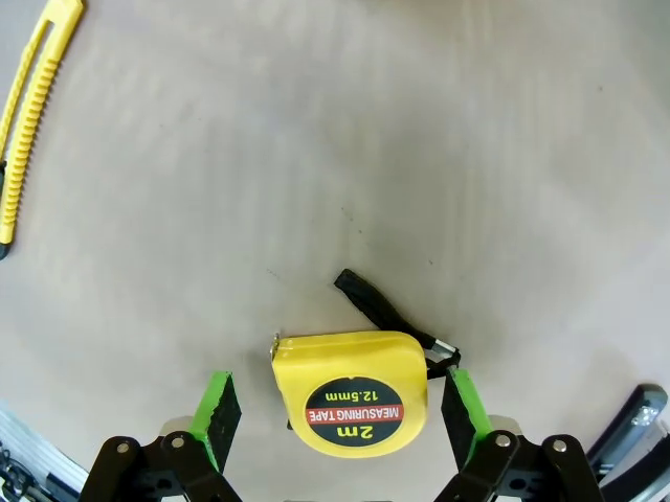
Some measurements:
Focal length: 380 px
Q: Is the separation between the surface at 186,438 and the camera under 5 cm?
A: No
Q: If I drew a straight line from the surface at 582,195 to the surface at 71,176, how long would it be?
A: 21.6 cm
Q: Of the surface at 155,92 and the surface at 164,406, which has the smaller depth?
A: The surface at 155,92
Q: How far into the scene is the surface at 366,113, counting from the camera?
A: 12.5 cm
Q: Guess how far the surface at 582,195 is from the lens.
A: 13.0 cm
Q: Give the depth of the surface at 197,280 relative to the camera.
A: 15.0 cm
Q: Can you tell how far the surface at 71,176 is from the camera?
A: 13.6 cm
Q: I want to know how far the surface at 197,280 is from the surface at 164,406.
A: 8.0 cm
